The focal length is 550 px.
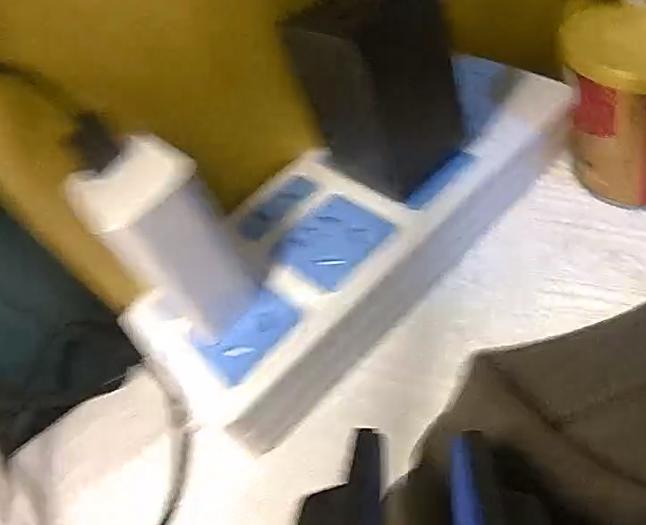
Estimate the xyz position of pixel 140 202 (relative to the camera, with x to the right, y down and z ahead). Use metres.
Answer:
(-0.048, -0.016, 0.139)

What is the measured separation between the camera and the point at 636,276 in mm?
167

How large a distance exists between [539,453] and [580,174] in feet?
0.378

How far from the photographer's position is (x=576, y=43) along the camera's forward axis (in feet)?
0.536

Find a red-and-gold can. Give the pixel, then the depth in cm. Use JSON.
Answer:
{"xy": [641, 103], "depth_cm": 15.2}

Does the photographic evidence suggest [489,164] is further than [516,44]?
No

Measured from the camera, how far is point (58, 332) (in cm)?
20.1

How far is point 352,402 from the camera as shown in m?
0.174

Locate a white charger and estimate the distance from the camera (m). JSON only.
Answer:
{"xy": [154, 219], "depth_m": 0.142}

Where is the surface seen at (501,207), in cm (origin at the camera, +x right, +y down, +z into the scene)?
(6.6, -2.1, 19.6)

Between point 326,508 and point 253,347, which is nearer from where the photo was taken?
point 326,508

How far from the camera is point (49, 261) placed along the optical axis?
183 mm

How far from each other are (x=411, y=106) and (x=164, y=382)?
0.134 m

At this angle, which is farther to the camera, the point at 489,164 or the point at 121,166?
the point at 489,164

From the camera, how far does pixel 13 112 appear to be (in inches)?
5.45

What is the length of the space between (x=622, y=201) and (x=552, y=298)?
2.02 inches

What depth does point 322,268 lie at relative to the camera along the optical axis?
178 mm

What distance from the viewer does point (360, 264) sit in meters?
0.175

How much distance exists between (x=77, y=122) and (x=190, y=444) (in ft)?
0.367

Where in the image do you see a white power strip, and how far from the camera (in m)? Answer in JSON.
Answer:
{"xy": [351, 255], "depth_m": 0.178}
